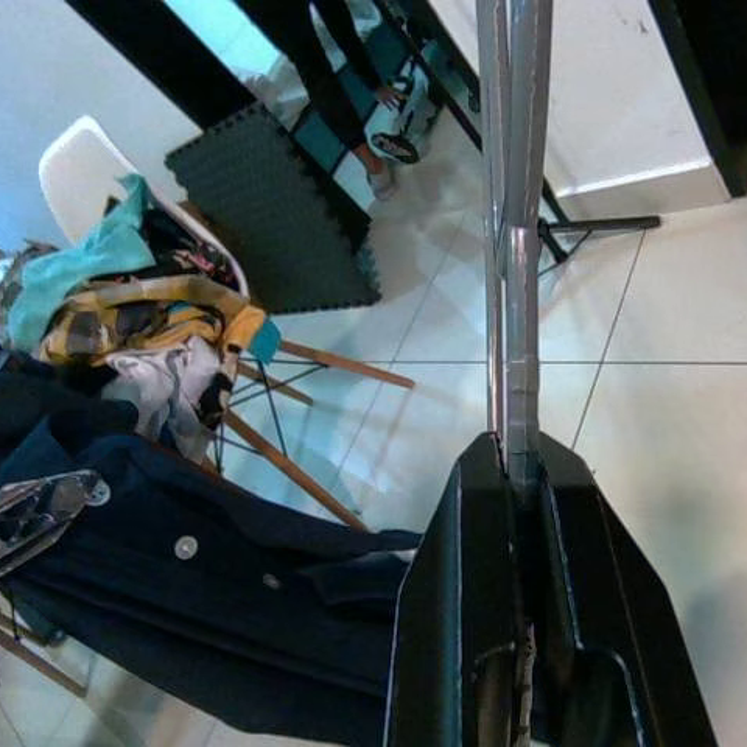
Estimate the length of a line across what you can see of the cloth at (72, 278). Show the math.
Actual size ~ 25.7 cm
Edges: (9, 335), (140, 219)
Size in pixels = sqrt((140 - 9)**2 + (335 - 219)**2) = 175 px
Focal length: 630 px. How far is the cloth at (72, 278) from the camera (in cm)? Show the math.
Distance = focal length * actual size / size in pixels = 630 * 25.7 / 175 = 92.5 cm
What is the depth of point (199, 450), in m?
0.931
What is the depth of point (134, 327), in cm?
95.6
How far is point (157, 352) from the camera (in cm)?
93.6
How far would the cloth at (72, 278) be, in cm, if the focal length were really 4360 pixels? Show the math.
Distance = focal length * actual size / size in pixels = 4360 * 25.7 / 175 = 640.3 cm
